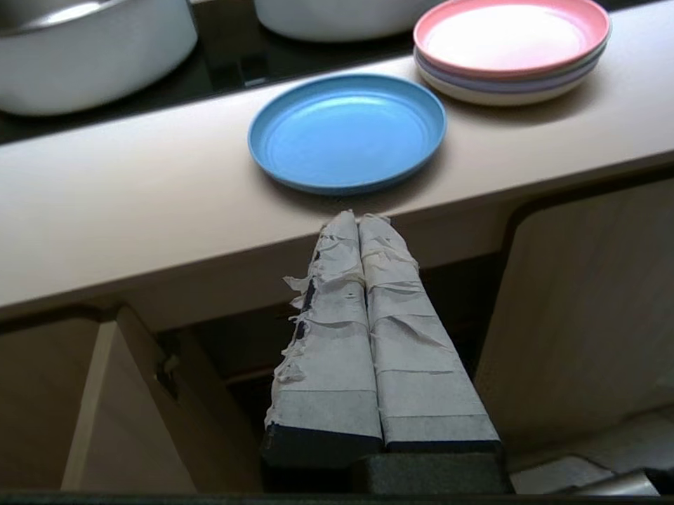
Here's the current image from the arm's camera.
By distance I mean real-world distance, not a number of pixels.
Input: What is the distance between point 249,279 and point 228,188, measured point to point? Tell me briefly.
Output: Between point 249,279 and point 228,188, the distance is 3.7 in.
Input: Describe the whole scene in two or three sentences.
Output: A gripper with fingers wrapped in worn, pale tape points toward a light countertop. A blue plate sits on the counter near a stack of plates with a pink one on top, and metal pots stand on a dark surface behind. Below the counter, cabinet doors hang open.
Input: Camera distance of the dish seen at 347,132? Answer in a sentence.
Output: From the viewpoint of this photo, the dish seen at 347,132 is 19.1 in away.
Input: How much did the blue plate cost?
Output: The photo can't tell us what the plate cost.
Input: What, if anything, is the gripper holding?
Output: Nothing; its fingers are closed and empty.
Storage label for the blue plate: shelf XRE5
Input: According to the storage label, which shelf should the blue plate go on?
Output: Shelf XRE5
Input: Camera-to-cabinet door seen at 108,414 range? Answer in a sentence.
Output: The picture puts the cabinet door seen at 108,414 at a depth of 14.2 in.
